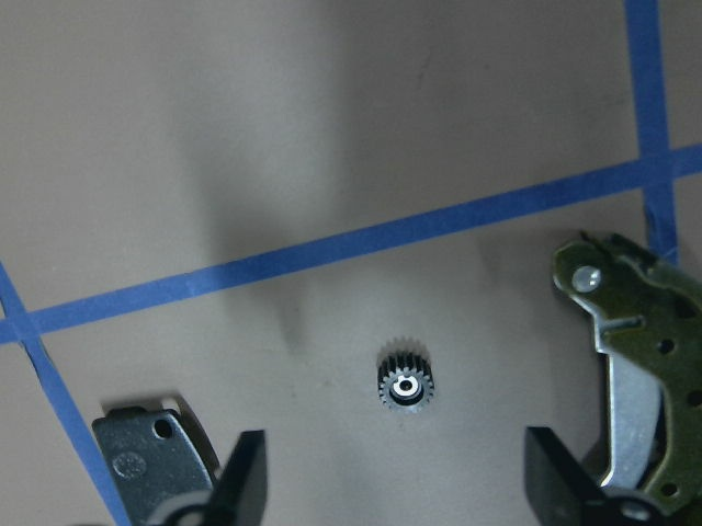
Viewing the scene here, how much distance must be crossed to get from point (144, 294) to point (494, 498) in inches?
6.58

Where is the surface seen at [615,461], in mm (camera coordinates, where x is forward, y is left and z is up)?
(201, -104, -78)

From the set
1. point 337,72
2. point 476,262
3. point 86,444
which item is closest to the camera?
point 337,72

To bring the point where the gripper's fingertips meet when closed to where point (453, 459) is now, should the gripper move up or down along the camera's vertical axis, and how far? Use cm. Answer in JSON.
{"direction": "down", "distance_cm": 2.4}

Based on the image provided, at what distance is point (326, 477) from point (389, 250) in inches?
4.07

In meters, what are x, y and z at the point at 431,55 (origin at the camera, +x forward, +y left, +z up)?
(0.161, -0.025, 0.066)

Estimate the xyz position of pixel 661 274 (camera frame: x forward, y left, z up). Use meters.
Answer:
(0.156, -0.095, -0.003)

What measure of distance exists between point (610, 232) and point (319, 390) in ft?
0.403

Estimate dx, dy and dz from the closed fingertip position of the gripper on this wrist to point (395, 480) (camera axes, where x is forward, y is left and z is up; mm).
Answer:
(55, -5, -34)

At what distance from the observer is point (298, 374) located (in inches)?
7.84

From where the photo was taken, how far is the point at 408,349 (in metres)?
0.195

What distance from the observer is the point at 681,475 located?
0.636ft

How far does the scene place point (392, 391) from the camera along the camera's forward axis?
0.646 feet

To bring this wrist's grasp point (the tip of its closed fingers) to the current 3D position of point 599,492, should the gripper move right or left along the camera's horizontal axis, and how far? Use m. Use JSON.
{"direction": "right", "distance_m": 0.042}

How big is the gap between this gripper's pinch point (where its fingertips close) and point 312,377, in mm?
50

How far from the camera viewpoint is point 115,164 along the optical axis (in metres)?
0.173

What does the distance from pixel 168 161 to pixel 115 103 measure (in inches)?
0.95

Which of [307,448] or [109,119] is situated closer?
[109,119]

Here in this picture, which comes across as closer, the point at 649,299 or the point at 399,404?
the point at 649,299

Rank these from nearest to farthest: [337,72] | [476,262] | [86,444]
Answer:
[337,72]
[476,262]
[86,444]

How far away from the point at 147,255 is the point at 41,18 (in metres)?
0.082

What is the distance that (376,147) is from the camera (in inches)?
6.71

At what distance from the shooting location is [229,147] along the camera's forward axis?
6.74 inches

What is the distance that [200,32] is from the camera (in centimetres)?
16.0

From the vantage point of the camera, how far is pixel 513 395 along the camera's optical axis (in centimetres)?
20.2

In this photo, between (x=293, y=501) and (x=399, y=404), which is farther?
(x=293, y=501)

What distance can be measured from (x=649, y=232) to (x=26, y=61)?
0.217 meters
